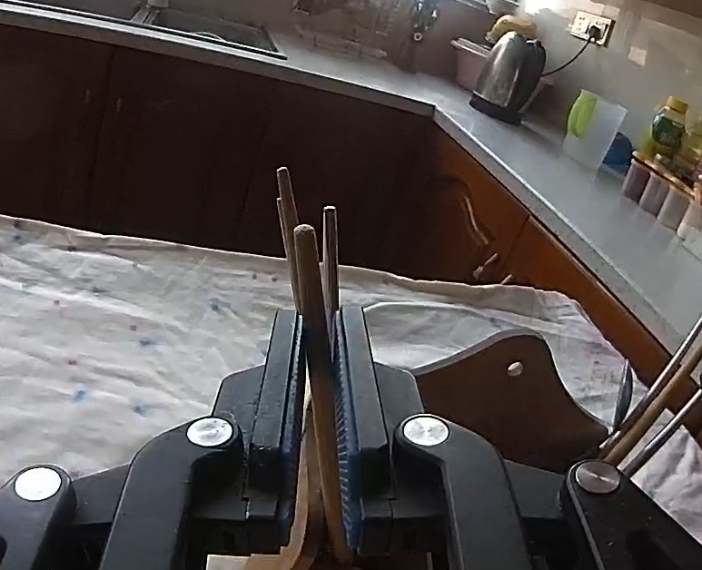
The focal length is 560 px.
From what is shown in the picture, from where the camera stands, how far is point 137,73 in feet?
3.32

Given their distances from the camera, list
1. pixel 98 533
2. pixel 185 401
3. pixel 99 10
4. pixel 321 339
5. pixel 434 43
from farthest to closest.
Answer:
pixel 434 43, pixel 99 10, pixel 185 401, pixel 321 339, pixel 98 533

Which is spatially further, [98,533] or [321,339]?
[321,339]

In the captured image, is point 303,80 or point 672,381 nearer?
point 672,381

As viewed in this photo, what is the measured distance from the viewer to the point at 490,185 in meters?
0.99

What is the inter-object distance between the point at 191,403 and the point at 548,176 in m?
0.84

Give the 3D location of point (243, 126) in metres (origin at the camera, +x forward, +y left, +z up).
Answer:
(1.134, 0.226, 0.331)

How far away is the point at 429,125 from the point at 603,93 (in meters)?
0.60

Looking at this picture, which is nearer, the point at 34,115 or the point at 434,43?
the point at 34,115

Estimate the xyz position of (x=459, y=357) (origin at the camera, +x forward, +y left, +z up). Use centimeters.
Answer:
(21.2, -4.1, -2.8)

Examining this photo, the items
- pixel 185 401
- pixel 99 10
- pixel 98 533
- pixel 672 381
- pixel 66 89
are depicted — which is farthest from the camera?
pixel 99 10

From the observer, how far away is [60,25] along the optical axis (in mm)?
910

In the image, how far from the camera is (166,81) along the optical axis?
3.403 feet

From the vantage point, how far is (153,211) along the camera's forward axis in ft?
3.94

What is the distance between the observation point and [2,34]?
0.88 metres

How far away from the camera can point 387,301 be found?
531 mm

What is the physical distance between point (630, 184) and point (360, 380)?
115.3 centimetres

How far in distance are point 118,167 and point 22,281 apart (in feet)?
2.68

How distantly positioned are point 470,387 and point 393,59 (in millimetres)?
1480

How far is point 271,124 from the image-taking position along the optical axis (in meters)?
1.15

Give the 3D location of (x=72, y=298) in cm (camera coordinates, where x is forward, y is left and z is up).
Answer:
(39.3, 21.2, -1.6)

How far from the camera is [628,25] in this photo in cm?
132.1

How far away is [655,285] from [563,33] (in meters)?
1.23
